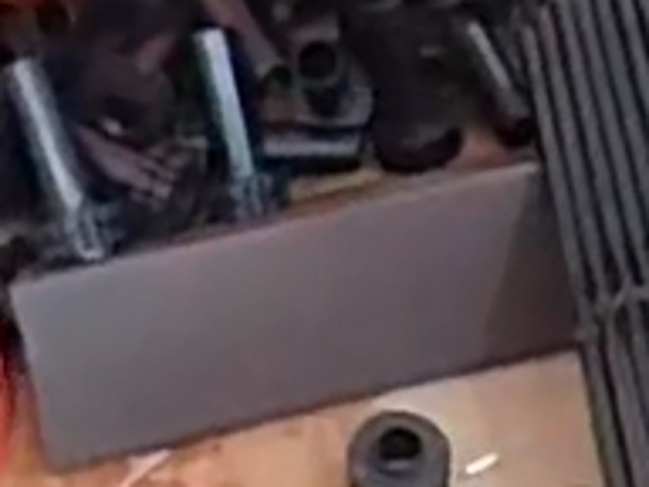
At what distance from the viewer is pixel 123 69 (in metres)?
0.410

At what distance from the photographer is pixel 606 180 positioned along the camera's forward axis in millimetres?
389

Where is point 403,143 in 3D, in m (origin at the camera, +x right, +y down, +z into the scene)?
(0.016, -0.020, 0.422)

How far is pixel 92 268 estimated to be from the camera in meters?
0.389

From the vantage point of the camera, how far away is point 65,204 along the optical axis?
1.300ft

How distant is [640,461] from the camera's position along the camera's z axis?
368 mm

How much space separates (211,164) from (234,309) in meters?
0.034

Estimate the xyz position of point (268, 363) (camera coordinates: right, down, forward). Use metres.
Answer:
(-0.011, 0.023, 0.396)

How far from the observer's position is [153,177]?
399 millimetres

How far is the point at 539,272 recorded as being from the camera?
1.311 feet

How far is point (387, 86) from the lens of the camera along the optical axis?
424 mm

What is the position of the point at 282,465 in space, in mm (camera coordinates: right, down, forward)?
(-8, 42, 389)

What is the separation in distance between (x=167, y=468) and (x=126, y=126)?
6.9cm

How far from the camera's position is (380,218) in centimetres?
39.7
